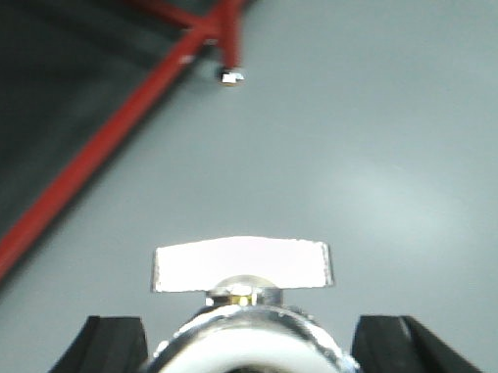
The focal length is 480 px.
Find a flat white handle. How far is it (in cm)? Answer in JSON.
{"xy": [241, 263], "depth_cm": 20.7}
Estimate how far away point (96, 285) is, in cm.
123.4
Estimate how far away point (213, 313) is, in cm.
12.2
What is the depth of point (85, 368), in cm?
11.1
